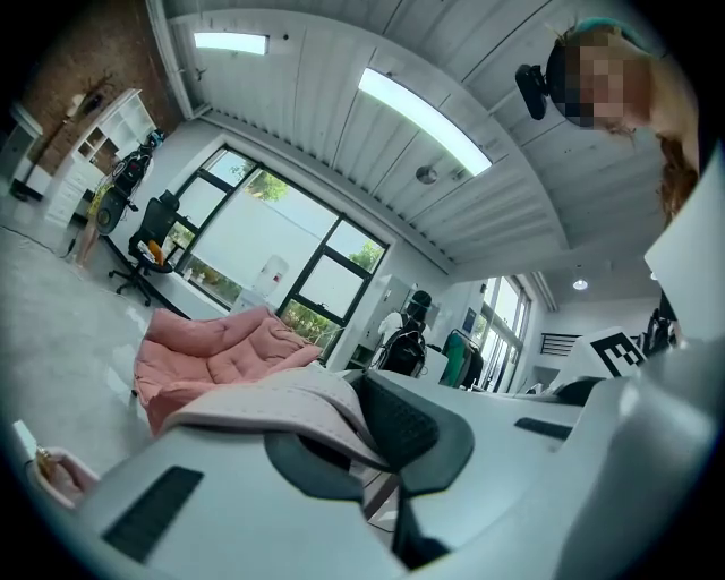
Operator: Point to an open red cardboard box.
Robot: The camera can't see the open red cardboard box from here.
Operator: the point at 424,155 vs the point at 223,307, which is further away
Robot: the point at 223,307
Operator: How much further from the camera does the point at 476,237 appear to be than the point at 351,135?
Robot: Roughly 0.51 metres farther from the camera.
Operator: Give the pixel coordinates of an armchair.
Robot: 215,357
